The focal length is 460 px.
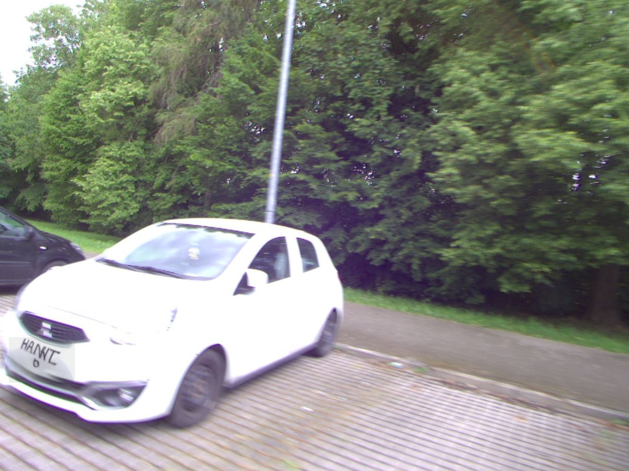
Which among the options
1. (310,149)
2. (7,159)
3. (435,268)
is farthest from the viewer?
(7,159)

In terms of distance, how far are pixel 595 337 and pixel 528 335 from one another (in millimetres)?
1581

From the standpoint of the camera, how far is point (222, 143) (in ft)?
47.6

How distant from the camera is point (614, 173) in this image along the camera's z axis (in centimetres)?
744

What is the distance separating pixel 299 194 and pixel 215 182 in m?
5.08

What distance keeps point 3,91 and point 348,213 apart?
1089cm

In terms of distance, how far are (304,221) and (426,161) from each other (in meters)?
3.53

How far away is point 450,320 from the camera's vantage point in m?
8.93

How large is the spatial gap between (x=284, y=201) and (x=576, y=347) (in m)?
7.13

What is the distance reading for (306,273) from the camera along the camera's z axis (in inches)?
192

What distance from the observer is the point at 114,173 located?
20240mm

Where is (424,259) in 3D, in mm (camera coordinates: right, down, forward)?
(2692, 572, 11638)

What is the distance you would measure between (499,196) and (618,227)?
3.39m

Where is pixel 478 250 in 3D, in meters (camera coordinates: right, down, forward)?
(3.09, 0.28, 8.95)

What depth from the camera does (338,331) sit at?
6.02 metres

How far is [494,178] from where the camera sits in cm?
860

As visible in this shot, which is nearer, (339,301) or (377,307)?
(339,301)

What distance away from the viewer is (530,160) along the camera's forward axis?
7.56 m

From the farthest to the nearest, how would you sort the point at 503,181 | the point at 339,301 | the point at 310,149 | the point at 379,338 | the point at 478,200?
the point at 310,149 → the point at 478,200 → the point at 503,181 → the point at 379,338 → the point at 339,301

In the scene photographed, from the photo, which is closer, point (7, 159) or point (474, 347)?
point (474, 347)

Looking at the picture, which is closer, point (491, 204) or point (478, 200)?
point (491, 204)

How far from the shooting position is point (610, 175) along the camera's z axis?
7435mm

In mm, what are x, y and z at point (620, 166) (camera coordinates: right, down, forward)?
(5177, -1122, 8223)
